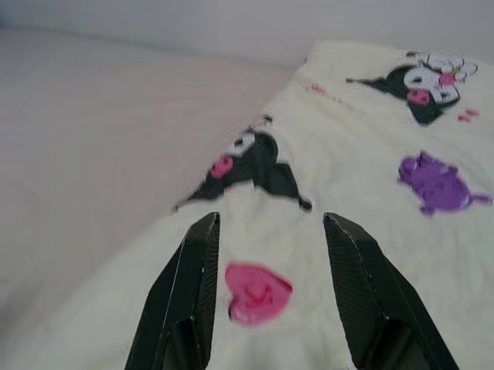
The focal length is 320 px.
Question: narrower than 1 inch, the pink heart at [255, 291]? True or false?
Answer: false

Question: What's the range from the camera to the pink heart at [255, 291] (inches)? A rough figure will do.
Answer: Estimated at 12 inches.

